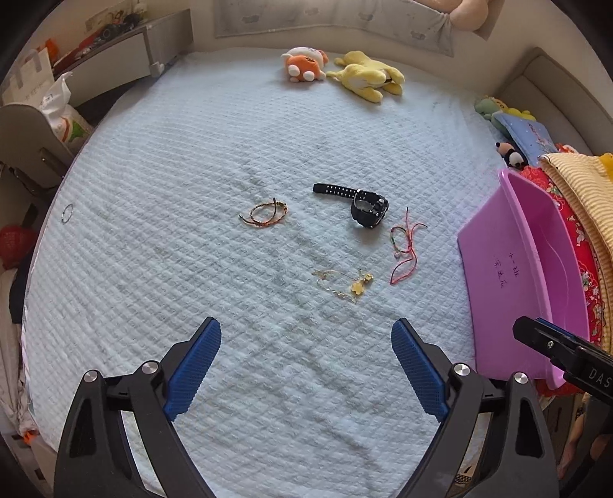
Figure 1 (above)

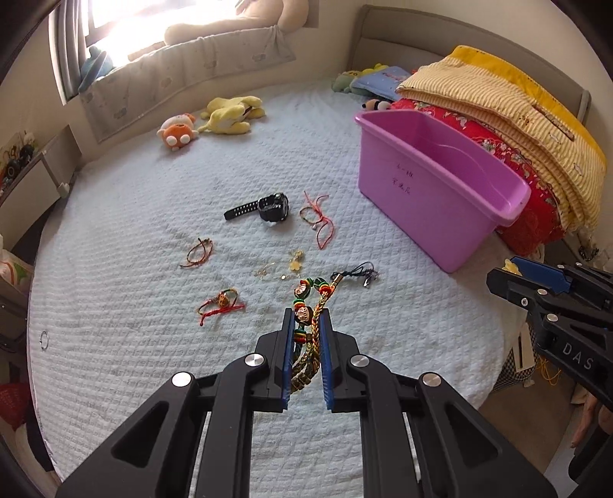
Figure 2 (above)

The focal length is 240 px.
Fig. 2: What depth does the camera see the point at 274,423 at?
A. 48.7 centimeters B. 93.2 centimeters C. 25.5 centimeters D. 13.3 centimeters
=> C
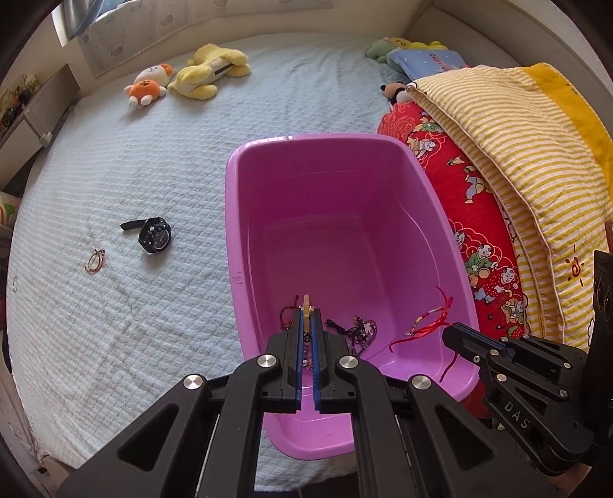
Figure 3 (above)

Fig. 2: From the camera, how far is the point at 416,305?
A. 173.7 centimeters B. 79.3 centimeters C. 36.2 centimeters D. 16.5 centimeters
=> C
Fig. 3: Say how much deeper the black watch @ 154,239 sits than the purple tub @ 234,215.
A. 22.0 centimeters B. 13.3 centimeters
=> B
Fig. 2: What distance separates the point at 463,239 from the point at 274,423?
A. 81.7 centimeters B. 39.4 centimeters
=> B
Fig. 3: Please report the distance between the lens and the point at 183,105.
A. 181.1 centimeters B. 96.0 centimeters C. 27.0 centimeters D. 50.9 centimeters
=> D
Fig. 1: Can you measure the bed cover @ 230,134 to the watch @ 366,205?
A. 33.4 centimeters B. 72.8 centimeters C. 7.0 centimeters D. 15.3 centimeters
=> A
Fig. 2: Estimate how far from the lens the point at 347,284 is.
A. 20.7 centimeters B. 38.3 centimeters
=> B
